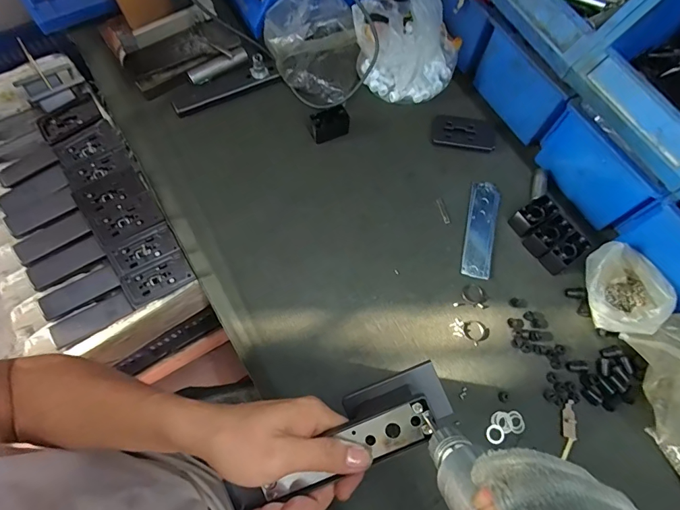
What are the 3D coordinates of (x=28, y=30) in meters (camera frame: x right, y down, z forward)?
(-0.697, -0.502, 0.898)

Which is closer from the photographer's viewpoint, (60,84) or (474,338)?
(474,338)

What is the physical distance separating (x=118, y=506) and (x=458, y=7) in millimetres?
723

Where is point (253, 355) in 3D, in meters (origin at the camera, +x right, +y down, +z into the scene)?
(-0.098, 0.115, 0.459)

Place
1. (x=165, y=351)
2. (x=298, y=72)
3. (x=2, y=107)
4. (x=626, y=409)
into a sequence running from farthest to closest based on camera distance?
1. (x=165, y=351)
2. (x=2, y=107)
3. (x=298, y=72)
4. (x=626, y=409)

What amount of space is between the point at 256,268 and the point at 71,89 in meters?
0.419

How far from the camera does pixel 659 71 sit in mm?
427

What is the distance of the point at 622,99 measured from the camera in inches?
14.89

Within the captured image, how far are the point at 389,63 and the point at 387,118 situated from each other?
8.4cm

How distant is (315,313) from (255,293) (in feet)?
0.251

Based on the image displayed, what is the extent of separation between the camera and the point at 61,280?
53.0 centimetres

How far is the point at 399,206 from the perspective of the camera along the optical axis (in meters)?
0.537

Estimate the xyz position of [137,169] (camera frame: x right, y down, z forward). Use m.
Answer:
(-0.284, -0.120, 0.564)

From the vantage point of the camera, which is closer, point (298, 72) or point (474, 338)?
point (474, 338)

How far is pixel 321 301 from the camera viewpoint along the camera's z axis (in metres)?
0.488

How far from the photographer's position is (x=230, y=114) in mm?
590

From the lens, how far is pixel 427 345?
0.471 meters

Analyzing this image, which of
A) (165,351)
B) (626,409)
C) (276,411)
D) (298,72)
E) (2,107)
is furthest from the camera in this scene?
(165,351)

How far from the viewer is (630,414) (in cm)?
44.6

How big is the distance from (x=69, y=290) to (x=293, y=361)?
1.045 feet

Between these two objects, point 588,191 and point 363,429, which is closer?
point 363,429

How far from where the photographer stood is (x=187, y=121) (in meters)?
0.582

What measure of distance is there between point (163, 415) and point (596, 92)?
48.4cm
